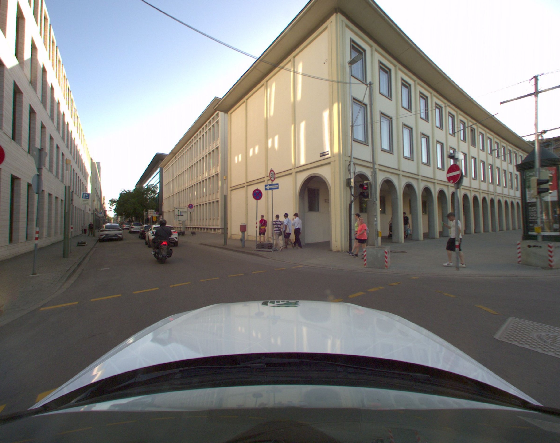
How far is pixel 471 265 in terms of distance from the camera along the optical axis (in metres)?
7.25

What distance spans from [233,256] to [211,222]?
19369mm

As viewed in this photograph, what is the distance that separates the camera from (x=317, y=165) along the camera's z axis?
37.2 ft

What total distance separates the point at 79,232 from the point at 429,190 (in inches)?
1669

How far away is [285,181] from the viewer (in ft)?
44.6

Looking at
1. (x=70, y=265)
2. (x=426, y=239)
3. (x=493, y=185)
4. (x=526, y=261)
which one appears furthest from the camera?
(x=493, y=185)

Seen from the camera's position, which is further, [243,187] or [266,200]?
[243,187]

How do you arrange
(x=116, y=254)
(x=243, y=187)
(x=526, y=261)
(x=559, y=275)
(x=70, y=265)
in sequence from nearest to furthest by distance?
(x=559, y=275) < (x=526, y=261) < (x=70, y=265) < (x=116, y=254) < (x=243, y=187)

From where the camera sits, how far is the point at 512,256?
853 centimetres

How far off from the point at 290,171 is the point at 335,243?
4.95m

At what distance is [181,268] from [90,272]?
9.87ft

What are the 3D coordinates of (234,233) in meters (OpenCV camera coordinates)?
(-3.84, 0.96, 19.08)

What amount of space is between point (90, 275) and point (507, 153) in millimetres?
41729

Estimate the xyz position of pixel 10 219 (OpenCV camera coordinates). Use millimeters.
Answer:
(-11513, -95, 9580)

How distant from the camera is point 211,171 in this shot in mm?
28592

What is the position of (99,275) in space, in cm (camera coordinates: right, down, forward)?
(-557, 163, 699)

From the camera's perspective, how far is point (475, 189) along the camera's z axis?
71.2ft

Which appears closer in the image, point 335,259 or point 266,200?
point 335,259

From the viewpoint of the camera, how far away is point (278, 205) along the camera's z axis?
559 inches

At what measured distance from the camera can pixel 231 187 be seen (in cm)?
1909

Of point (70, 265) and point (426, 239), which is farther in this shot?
point (426, 239)

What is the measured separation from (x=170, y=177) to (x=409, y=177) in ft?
154

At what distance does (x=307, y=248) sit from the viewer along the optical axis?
11621 millimetres
